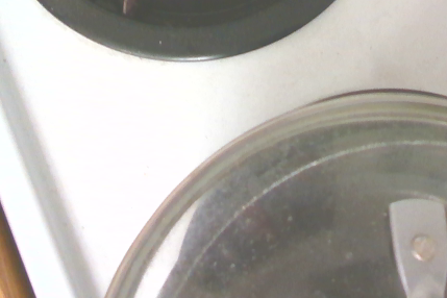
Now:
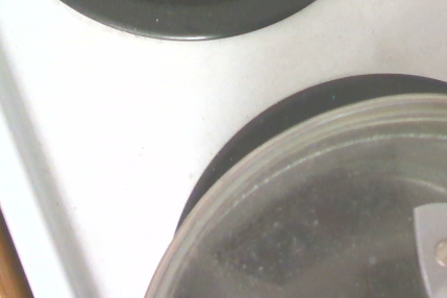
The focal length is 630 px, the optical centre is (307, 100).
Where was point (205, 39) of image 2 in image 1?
[207, 59]
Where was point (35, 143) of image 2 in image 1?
[44, 164]
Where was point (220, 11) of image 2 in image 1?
[221, 32]
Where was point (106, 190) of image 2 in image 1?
[113, 208]
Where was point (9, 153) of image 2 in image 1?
[19, 174]
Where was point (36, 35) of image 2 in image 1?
[45, 60]
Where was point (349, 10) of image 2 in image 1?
[347, 28]
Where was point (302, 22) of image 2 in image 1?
[301, 40]
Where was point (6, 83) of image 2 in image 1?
[16, 107]
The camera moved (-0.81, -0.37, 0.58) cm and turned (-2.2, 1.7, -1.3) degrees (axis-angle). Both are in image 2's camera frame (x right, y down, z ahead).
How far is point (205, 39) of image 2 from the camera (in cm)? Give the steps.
Match in image 1: (207, 59)
Lens distortion: small
With the camera's turn undone = (207, 59) rotated by (2.2, -1.7, 1.3) degrees = (189, 32)
Parallax in x = 189 - 205 = -16 px
Pixels from centre = 189 - 307 = -118 px
Depth = (focal length × move right - pixels from centre × move ahead) / parallax = (630 × (-0.81) - (-118) × 0.58) / (-16) = (-510.3 - (-68.44)) / (-16) = -441.86 / (-16) = 27.6 cm
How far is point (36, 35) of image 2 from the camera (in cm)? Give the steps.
Match in image 1: (45, 60)
Lens distortion: small
With the camera's turn undone = (45, 60) rotated by (2.2, -1.7, 1.3) degrees = (23, 29)
Parallax in x = 23 - 36 = -13 px
Pixels from centre = 23 - 307 = -284 px
Depth = (focal length × move right - pixels from centre × move ahead) / parallax = (630 × (-0.81) - (-284) × 0.58) / (-13) = (-510.3 - (-164.72)) / (-13) = -345.58 / (-13) = 26.6 cm
